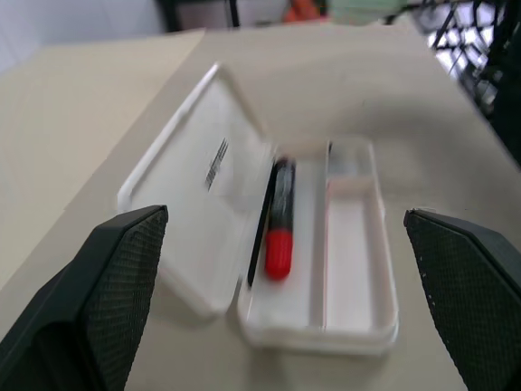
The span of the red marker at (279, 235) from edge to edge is sixteen millimetres.
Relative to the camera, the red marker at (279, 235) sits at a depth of two hundred twenty-eight millimetres.
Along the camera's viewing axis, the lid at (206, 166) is two hundred thirty-one millimetres out.
